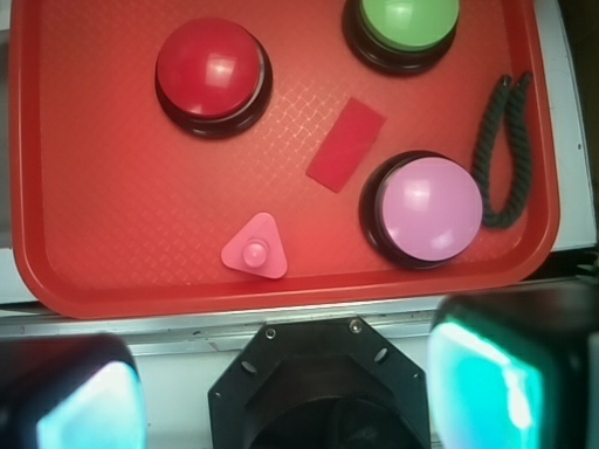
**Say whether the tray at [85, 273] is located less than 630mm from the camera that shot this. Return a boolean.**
true

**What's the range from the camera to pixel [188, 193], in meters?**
0.272m

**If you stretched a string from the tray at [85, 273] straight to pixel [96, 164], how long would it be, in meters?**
0.078m

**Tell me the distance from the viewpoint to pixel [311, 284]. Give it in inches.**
10.7in

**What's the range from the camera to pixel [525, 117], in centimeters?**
29.0cm

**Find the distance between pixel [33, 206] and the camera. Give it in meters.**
0.261m

